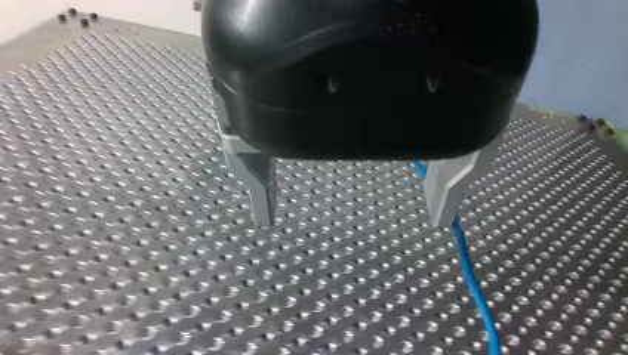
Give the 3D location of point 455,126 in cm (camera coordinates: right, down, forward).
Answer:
(2.7, -1.2, 8.8)

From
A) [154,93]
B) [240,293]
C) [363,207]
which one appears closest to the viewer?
[240,293]

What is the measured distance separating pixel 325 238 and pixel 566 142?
0.432 m

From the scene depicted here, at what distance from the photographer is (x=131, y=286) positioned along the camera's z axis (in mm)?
292

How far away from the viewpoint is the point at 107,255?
0.309 meters

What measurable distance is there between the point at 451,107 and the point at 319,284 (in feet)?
0.853

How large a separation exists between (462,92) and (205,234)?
0.292 m

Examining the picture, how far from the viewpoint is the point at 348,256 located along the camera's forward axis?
1.162 feet

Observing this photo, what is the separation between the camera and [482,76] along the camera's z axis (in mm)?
80

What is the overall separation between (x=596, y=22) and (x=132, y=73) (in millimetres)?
876

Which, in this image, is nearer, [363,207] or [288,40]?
[288,40]

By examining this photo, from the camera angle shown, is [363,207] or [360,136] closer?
[360,136]

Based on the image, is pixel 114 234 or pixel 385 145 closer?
pixel 385 145

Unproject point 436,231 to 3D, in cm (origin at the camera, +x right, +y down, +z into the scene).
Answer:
(10.5, 3.9, 40.1)

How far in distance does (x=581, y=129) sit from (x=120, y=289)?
660 mm

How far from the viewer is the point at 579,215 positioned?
0.473 m

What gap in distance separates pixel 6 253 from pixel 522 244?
40.6 cm

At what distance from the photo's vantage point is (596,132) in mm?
672

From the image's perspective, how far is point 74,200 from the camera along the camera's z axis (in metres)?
0.345

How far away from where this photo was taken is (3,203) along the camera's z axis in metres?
0.328

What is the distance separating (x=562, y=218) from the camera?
1.514 ft

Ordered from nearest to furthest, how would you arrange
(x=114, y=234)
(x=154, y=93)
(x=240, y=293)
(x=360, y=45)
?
1. (x=360, y=45)
2. (x=240, y=293)
3. (x=114, y=234)
4. (x=154, y=93)

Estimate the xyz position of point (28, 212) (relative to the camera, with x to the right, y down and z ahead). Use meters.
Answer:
(-0.208, 0.018, 0.326)
